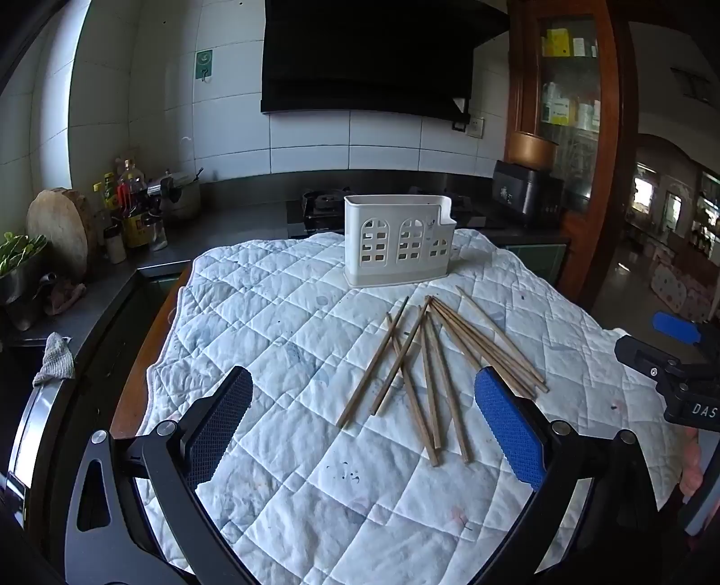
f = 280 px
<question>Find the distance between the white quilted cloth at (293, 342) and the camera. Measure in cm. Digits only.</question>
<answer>35.0</answer>
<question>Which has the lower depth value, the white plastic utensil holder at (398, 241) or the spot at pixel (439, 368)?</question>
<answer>spot at pixel (439, 368)</answer>
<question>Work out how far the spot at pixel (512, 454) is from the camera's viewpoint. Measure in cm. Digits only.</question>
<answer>6.7</answer>
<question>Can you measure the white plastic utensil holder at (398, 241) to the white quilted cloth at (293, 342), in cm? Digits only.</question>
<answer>22.8</answer>
